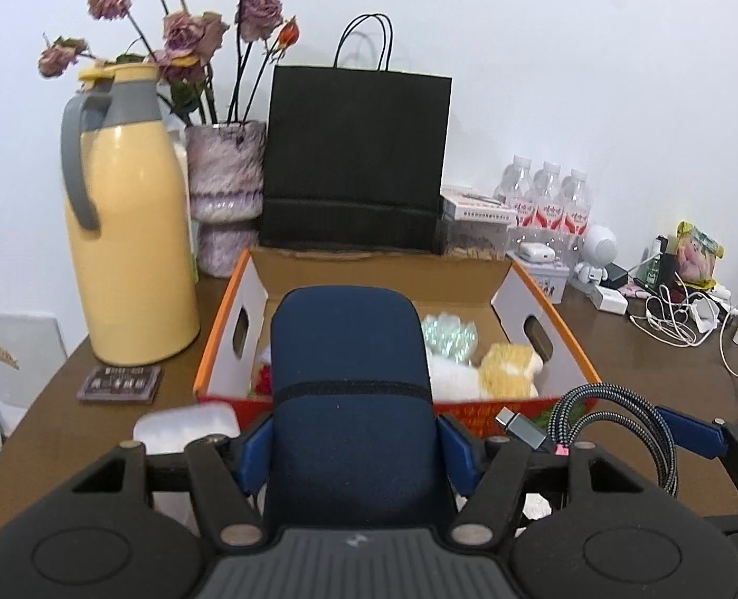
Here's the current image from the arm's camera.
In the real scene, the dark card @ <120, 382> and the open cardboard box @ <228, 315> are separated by 14.4 cm, point to point.
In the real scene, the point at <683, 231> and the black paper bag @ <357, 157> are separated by 74.0 cm, point to point.
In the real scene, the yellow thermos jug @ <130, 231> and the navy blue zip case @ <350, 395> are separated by 30.0 cm, point to point.
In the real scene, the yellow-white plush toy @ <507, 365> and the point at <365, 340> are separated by 22.0 cm, point to point.
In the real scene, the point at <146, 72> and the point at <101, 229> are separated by 16.1 cm, point to point.
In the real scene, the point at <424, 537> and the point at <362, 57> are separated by 66.5 cm, point to point.
